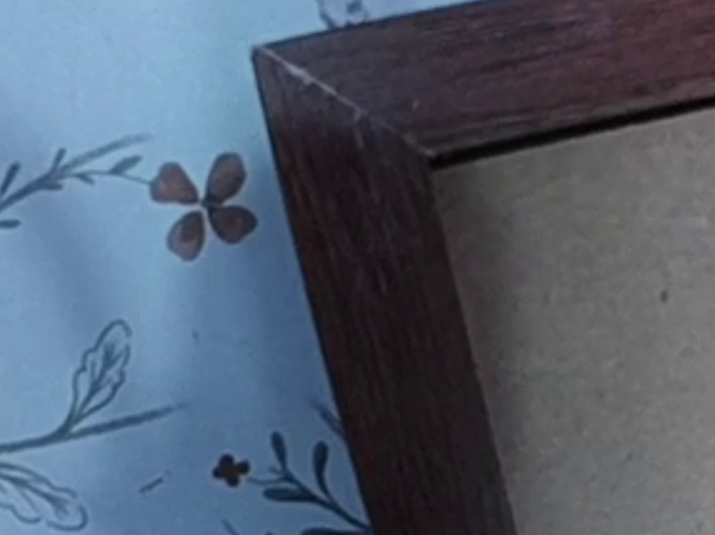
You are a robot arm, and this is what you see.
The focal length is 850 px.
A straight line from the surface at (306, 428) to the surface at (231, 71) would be 4.3cm long.
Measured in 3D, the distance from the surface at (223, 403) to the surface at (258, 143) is 3.1cm.
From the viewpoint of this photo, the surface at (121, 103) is 9.7cm away.
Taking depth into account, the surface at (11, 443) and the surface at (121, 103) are 4.3cm apart.
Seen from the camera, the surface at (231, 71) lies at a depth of 9.8cm.
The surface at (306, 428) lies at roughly 10.1cm from the camera.
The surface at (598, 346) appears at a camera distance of 9.5cm.
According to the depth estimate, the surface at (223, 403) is 10.0cm from the camera.
